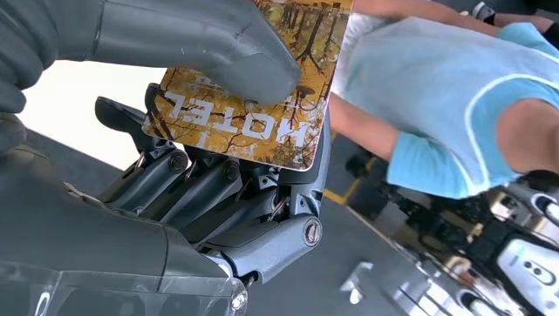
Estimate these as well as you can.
Q: Depth reading at the surface at [391, 129]? Tell me briefly.
A: 78.0 cm or so.
Q: What's the as-the-crow-flies distance from the surface at [503, 246] to the surface at [391, 129]? Tell me briefly.
A: 139.2 cm or so.
Q: Let me know the depth of the surface at [533, 61]. Tell me briefly.
A: 72.6 cm from the camera.
Q: Depth check: is the surface at [447, 139] in front of the surface at [503, 246] from the camera's point of view?
A: yes
Q: Quick one: depth of the surface at [503, 162]? Tell me briefly.
A: About 71.9 cm.
Q: So how far is the surface at [499, 171] from the surface at [447, 139]? Tell me briefly.
A: It's about 11.4 cm.
Q: How far away from the viewer does the surface at [499, 171] sit? Tell me briefly.
A: Roughly 72.6 cm.
Q: What's the distance to the surface at [496, 144] from the camera position? Tell me briefly.
A: It's 71.6 cm away.
